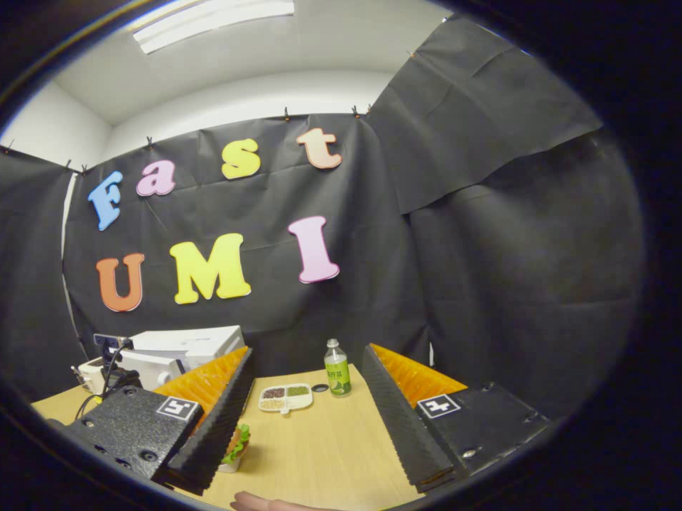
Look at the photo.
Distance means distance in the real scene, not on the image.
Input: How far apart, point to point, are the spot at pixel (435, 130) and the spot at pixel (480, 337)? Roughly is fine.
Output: about 815 mm
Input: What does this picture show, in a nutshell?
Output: It shows a wide-angle view from a two-jawed gripper facing a table with a few food-like items and a bottle, in front of a black cloth backdrop decorated with colorful letters.
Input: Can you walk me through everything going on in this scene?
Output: A gripper with two dark jaws and orange inner parts reaches over a wooden table that holds a green-labelled bottle, a divided white dish, and what looks like a sandwich or burger in a holder. Behind it, black cloth hangs on the walls with colorful letters spelling "Fast UMI". White boxy items and some cables sit at the left, and part of a hand shows at the bottom edge.
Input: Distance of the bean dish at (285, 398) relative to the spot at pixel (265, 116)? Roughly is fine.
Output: about 1540 mm
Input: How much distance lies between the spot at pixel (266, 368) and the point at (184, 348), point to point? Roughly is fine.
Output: about 437 mm
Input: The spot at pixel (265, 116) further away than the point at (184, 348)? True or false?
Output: true
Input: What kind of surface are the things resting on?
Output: They are on a light wooden table.
